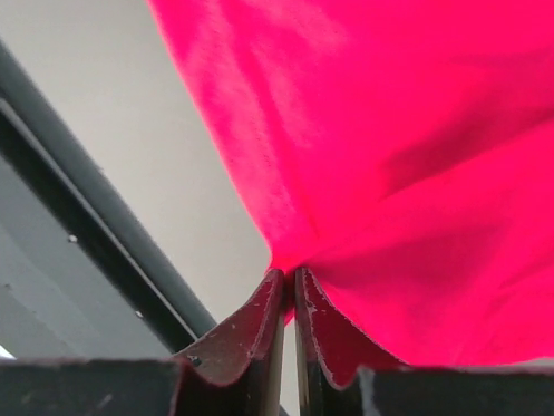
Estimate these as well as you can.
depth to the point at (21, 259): 22.8 centimetres
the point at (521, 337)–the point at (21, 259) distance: 23.7 centimetres
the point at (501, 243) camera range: 14.2 centimetres
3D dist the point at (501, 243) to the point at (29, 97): 18.7 centimetres
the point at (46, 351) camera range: 27.2 centimetres
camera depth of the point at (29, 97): 17.9 centimetres
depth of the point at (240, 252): 19.2 centimetres
